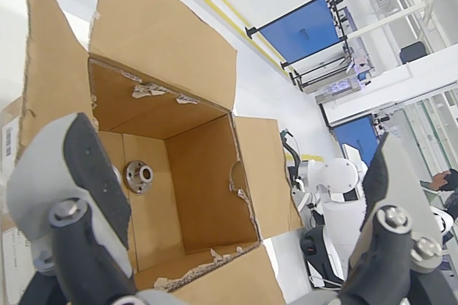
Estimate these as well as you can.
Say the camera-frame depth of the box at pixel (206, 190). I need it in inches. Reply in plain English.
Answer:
The box at pixel (206, 190) has a depth from the camera of 21.5 in.
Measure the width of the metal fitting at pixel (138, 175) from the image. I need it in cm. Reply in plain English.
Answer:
The true width of the metal fitting at pixel (138, 175) is 5.3 cm.
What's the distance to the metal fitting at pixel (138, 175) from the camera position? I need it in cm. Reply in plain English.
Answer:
The z-distance from the camera to the metal fitting at pixel (138, 175) is 49.8 cm.
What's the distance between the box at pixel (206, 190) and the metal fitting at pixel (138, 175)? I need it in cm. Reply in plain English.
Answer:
In the real scene, the box at pixel (206, 190) and the metal fitting at pixel (138, 175) are separated by 12.5 cm, point to point.
